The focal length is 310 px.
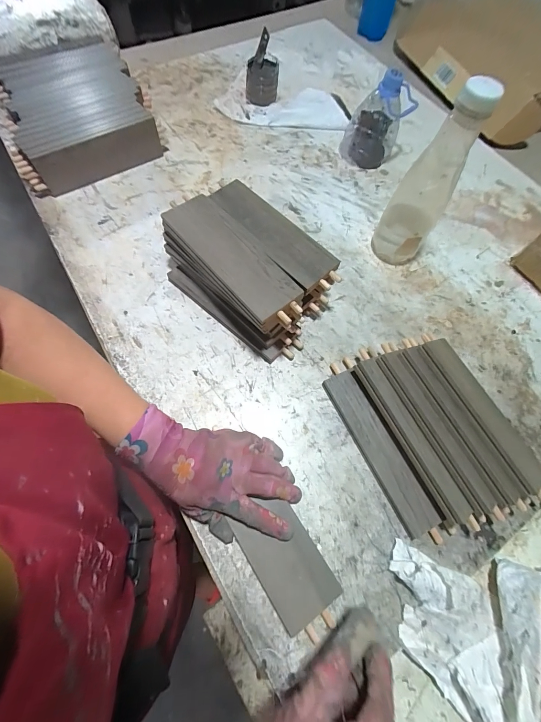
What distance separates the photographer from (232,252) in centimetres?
38.7

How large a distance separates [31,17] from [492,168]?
947 mm

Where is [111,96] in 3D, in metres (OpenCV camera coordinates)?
(-0.296, -0.491, 0.574)

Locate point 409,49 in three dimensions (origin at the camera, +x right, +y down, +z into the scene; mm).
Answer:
(305, -682, 677)

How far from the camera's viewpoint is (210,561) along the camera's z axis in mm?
333

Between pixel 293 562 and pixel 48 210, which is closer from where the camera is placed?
pixel 293 562

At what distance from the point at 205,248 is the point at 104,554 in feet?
1.060

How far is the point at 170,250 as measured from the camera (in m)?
0.446

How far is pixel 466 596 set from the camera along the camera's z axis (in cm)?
32.2

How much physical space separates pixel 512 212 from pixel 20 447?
754 mm

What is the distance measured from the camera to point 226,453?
330 mm

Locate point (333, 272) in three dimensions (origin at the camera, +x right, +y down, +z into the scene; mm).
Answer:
(82, -115, 404)

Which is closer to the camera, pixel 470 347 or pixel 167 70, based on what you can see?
pixel 470 347

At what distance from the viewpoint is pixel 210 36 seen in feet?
2.541

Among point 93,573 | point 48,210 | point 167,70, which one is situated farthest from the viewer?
point 167,70

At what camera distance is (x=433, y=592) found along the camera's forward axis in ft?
1.046

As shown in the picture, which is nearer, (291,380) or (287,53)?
(291,380)

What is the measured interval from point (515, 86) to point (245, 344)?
696mm

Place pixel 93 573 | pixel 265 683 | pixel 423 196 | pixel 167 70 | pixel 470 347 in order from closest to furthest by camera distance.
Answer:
pixel 93 573, pixel 265 683, pixel 423 196, pixel 470 347, pixel 167 70

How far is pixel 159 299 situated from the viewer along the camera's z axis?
464 millimetres

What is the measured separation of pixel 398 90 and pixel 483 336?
403mm

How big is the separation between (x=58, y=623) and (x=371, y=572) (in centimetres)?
30.7

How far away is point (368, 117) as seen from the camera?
549 mm
